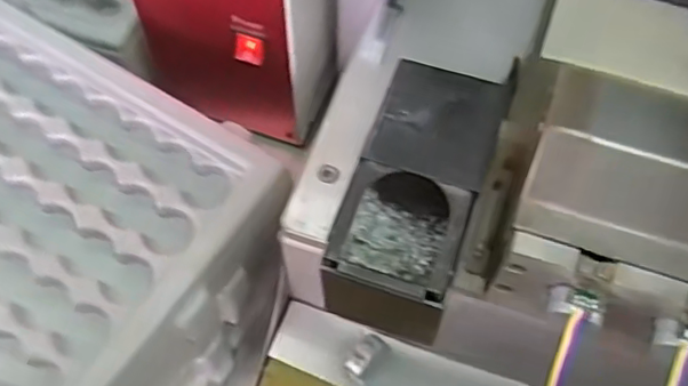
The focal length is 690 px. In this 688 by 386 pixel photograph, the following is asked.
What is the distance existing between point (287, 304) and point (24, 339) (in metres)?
0.151

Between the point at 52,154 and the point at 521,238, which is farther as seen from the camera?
the point at 52,154

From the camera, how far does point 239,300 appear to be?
433mm

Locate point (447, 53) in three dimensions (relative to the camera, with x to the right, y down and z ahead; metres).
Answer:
(0.064, -0.086, 0.424)

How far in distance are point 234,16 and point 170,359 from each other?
219 millimetres

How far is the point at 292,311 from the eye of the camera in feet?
1.424

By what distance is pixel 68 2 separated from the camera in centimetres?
57.0

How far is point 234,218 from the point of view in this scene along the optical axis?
0.394 metres

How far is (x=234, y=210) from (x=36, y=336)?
12.7 centimetres

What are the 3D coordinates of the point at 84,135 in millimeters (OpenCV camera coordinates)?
(-164, -36, 435)

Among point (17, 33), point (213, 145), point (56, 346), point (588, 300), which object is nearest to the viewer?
point (588, 300)

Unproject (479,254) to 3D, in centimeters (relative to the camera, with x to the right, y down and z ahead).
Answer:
(6.9, 3.1, 35.0)

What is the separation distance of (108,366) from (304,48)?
0.809 ft

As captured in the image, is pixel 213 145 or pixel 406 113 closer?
pixel 406 113

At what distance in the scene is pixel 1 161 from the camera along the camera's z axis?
0.424m

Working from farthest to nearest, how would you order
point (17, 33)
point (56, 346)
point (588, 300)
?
point (17, 33) > point (56, 346) > point (588, 300)

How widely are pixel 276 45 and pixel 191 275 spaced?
0.169 meters

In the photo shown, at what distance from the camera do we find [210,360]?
17.69 inches

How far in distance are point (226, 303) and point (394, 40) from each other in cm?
19.0

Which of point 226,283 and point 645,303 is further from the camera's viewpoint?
point 226,283

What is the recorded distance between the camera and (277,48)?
46.1 cm

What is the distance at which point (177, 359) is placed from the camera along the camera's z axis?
0.397 m

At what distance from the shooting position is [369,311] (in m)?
0.499
